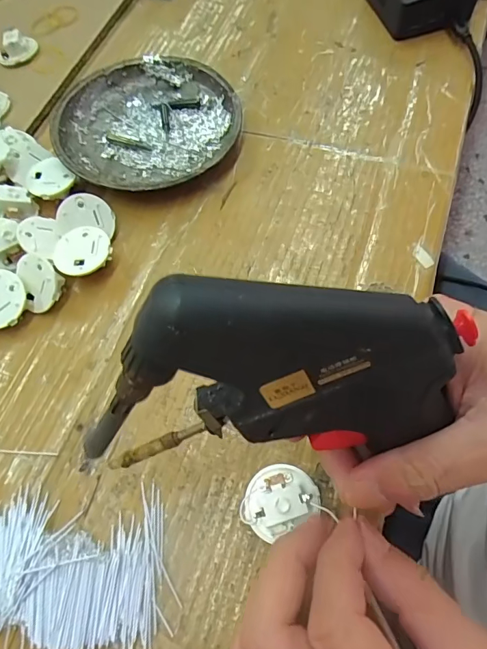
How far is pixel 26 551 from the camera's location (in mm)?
213

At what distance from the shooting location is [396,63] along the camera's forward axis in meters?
0.37

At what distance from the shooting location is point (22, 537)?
0.22 m

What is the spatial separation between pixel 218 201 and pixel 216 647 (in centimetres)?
27.0

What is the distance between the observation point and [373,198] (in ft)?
0.99

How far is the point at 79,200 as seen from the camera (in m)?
0.29

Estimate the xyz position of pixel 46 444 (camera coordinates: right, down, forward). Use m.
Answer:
(-0.117, 0.071, 0.248)

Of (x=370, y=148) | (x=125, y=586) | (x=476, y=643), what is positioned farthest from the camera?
(x=370, y=148)

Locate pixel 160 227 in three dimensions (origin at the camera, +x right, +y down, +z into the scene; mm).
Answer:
(-61, -72, 307)

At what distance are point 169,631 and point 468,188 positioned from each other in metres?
1.41

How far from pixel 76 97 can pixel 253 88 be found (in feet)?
0.49

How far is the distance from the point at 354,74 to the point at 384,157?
0.10 metres

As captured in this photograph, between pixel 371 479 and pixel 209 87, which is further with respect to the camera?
pixel 209 87

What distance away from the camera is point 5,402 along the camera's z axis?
263 mm

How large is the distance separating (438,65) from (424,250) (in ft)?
0.62

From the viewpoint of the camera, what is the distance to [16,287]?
0.27 metres

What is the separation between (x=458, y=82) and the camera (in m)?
0.34

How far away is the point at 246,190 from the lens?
12.34 inches

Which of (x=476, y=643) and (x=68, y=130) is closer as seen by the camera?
(x=476, y=643)

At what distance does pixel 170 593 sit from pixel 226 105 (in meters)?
0.34

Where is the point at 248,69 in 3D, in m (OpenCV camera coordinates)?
(0.005, -0.226, 0.370)

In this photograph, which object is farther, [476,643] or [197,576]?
[197,576]

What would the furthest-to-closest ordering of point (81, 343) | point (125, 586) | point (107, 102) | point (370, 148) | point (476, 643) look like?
point (107, 102) > point (370, 148) > point (81, 343) > point (125, 586) > point (476, 643)
